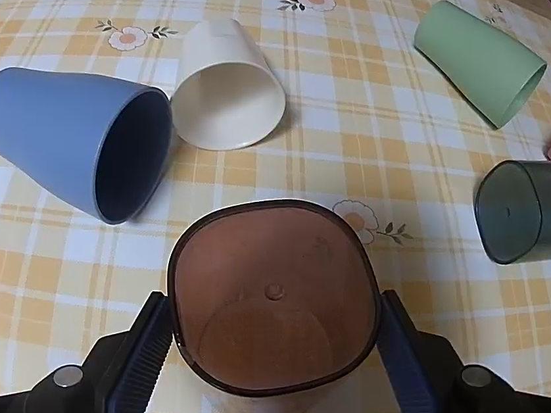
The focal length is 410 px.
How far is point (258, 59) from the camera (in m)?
0.21
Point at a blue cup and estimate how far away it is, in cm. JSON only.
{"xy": [89, 137], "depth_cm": 15.5}
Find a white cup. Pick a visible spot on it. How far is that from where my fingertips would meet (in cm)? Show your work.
Where the fingertips would meet: at (271, 297), depth ≈ 13.1 cm
White cup: at (228, 100), depth ≈ 22.3 cm
Forward = object depth - fingertip depth = 22.3 - 13.1 = 9.2 cm
Right of the fingertips ≈ -2.4 cm
Down from the fingertips ≈ -8.6 cm
Total distance = √(forward² + right² + down²) = √(9.2² + (-2.4)² + (-8.6)²) = 12.8 cm
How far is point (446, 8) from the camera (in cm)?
29.0
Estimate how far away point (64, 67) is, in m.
0.26
